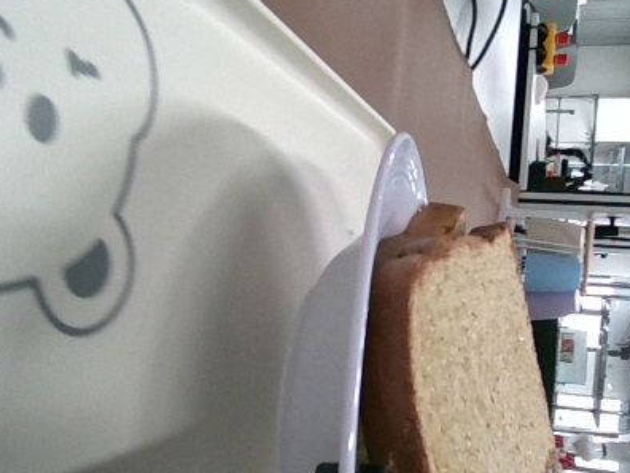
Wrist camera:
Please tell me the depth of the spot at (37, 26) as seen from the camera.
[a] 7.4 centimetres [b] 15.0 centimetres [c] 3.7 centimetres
b

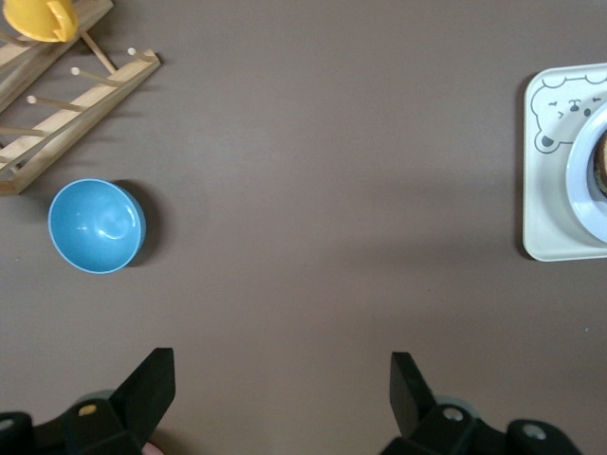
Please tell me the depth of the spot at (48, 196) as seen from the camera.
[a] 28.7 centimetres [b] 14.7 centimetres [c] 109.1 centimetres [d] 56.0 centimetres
d

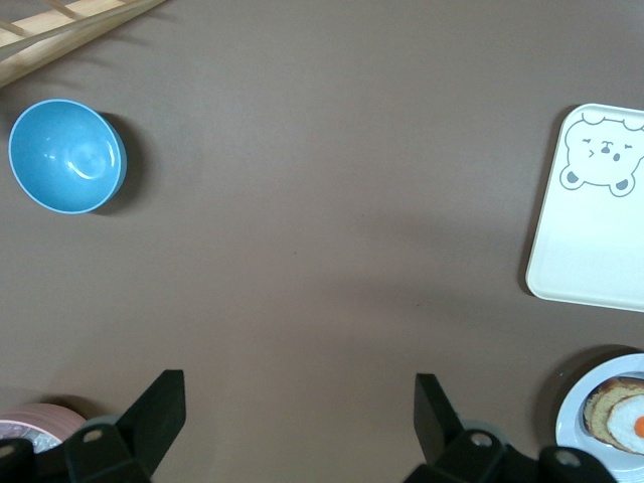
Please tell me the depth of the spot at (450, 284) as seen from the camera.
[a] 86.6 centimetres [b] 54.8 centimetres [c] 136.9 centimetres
b

